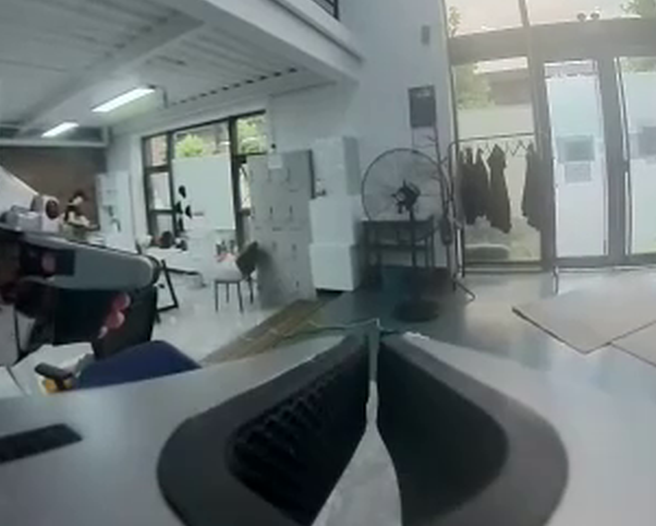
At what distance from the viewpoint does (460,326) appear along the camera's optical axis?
2.57 m

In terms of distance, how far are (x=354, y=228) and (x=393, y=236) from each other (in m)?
0.46

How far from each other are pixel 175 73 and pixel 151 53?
1.12 metres

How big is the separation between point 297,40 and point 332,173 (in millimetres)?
1500

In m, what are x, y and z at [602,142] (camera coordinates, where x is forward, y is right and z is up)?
(2.619, 2.963, 1.136)

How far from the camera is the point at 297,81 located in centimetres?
370.5

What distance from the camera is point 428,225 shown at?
3350 mm

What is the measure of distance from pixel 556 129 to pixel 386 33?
2266mm

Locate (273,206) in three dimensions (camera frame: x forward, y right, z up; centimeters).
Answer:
(386.1, -65.4, 65.0)

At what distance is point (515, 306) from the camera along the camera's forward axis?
270.8 cm

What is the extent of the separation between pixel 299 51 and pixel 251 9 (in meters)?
0.67

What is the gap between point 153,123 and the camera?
500.6cm

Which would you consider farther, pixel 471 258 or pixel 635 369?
pixel 471 258

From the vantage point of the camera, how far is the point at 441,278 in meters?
3.48

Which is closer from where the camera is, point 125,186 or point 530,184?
point 530,184

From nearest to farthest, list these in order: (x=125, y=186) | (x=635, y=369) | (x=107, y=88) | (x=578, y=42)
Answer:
(x=635, y=369) → (x=578, y=42) → (x=107, y=88) → (x=125, y=186)

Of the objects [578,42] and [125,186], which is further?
[125,186]

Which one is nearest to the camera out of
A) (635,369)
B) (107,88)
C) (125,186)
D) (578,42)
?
(635,369)

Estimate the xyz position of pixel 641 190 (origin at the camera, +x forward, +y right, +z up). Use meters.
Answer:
(2.555, 3.391, 0.566)

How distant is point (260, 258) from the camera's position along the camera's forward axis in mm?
4156

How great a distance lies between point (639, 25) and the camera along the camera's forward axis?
1945 millimetres

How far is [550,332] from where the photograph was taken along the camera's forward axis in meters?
2.17

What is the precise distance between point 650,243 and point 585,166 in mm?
1195
